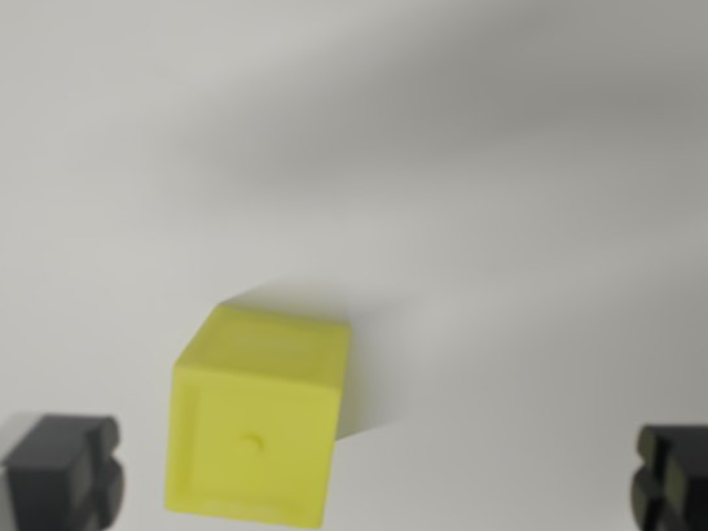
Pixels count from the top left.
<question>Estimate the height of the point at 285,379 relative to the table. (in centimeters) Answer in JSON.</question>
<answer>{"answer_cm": 5.1}</answer>
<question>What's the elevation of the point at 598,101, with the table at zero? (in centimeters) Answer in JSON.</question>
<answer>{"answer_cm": 0.0}</answer>
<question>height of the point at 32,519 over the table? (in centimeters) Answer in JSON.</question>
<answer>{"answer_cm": 16.1}</answer>
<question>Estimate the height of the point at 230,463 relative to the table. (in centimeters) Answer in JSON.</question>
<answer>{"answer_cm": 5.2}</answer>
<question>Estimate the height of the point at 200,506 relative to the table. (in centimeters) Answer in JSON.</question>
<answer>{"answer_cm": 5.2}</answer>
